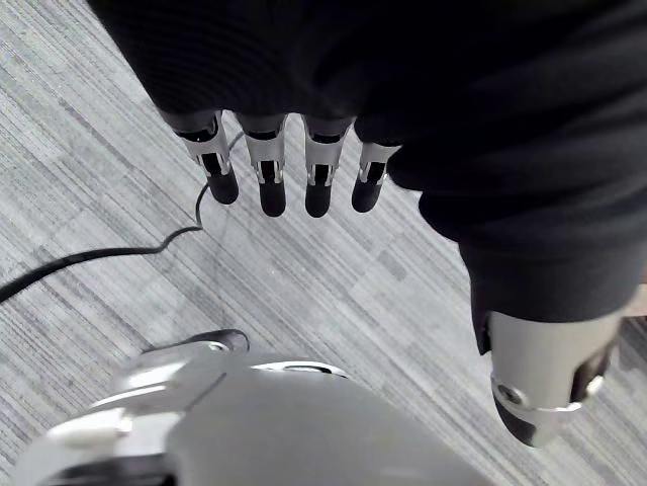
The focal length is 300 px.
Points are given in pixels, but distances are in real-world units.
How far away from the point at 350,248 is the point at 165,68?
1.812ft

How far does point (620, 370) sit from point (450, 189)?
0.96 meters

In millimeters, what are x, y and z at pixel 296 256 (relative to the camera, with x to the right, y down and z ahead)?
(-69, 8, 594)

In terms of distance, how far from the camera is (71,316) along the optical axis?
500 millimetres

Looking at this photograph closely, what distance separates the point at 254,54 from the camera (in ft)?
0.21

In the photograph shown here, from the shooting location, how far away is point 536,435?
0.10 m

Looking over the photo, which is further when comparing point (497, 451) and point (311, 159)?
point (497, 451)

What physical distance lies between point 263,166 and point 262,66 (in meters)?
0.10

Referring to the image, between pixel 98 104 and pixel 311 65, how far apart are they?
2.242 ft

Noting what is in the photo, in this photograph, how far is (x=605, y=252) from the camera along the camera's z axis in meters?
0.06

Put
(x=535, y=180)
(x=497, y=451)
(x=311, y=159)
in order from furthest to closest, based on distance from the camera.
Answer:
1. (x=497, y=451)
2. (x=311, y=159)
3. (x=535, y=180)

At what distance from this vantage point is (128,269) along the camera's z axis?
1.730ft

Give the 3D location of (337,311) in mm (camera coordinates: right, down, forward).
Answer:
(10, 115, 594)

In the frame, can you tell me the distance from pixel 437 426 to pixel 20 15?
1.10 meters

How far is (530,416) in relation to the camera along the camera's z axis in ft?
0.31

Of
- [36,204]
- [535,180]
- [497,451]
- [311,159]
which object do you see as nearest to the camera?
[535,180]

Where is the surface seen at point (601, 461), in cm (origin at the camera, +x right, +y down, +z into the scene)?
(59.7, 46.3, 66.8)

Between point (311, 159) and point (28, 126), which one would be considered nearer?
point (311, 159)

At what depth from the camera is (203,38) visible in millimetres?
62

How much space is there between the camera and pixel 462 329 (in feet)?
2.10

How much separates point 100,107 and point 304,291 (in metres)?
0.50

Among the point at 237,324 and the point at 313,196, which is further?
the point at 237,324

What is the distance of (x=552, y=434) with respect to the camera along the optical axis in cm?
10.2
